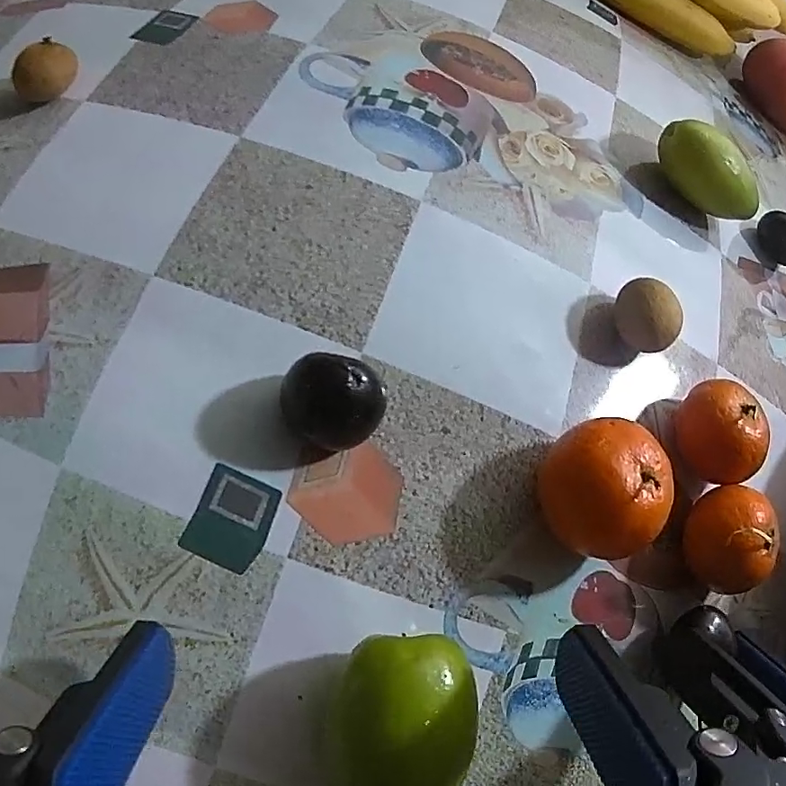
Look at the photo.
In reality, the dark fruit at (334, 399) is three centimetres wide.
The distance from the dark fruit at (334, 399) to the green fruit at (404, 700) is seven centimetres.
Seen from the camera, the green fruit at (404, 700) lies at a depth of eleven centimetres.
